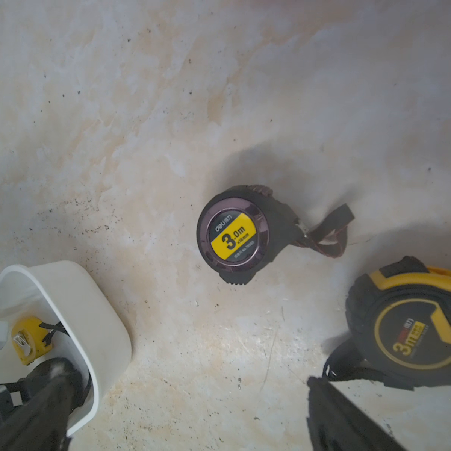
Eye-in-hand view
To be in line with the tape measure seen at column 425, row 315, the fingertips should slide 12.1 centimetres right.
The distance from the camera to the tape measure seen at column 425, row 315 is 13.2 centimetres.
